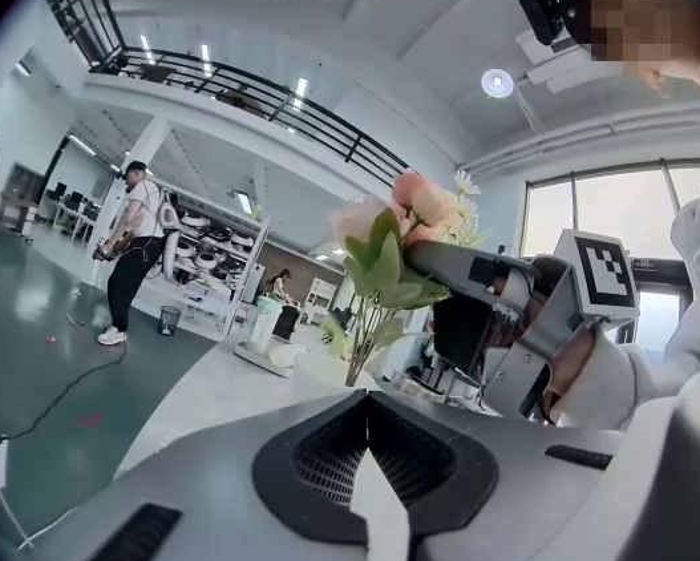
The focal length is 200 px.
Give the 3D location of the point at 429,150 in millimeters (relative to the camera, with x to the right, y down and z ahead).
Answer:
(1651, -2815, 3747)

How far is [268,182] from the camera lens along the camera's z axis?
3570mm

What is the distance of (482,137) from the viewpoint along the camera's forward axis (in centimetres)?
372.2

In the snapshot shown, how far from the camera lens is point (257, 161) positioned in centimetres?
257.9

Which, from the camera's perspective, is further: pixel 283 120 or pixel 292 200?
pixel 292 200

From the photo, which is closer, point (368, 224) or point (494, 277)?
point (494, 277)

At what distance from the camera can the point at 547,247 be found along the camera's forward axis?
8.098 feet

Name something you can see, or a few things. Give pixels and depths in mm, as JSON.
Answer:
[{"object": "flowers", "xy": [404, 231], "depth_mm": 167}]

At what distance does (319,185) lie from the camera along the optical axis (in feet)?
8.674

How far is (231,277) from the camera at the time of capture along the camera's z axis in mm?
2434

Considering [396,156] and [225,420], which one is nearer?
[225,420]

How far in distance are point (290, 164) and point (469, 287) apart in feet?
9.746

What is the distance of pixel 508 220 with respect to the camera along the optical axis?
2.988m

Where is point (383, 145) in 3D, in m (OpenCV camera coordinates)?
(0.571, -2.497, 3.326)

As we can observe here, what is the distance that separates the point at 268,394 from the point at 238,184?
4590 millimetres

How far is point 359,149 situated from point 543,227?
3.492 meters

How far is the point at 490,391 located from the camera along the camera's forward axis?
0.115m

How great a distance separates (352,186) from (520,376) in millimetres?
3056
